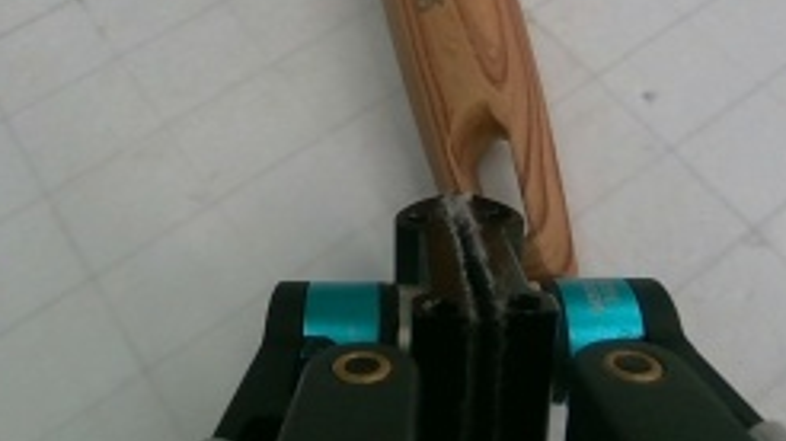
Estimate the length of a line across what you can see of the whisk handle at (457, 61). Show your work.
Physical span: about 2.2 cm
Opposite edges: (403, 77), (529, 42)
Span in pixels = sqrt((529 - 403)^2 + (77 - 42)^2) = 131 px
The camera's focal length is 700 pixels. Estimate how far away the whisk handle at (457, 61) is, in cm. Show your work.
Depth = focal length * physical span / span in pixels = 700 * 2.2 / 131 = 11.8 cm
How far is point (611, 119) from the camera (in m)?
0.127
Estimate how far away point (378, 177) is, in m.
0.123
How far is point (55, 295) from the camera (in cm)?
11.5
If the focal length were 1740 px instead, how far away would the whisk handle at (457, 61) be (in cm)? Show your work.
Depth = focal length * physical span / span in pixels = 1740 * 2.2 / 131 = 29.2 cm
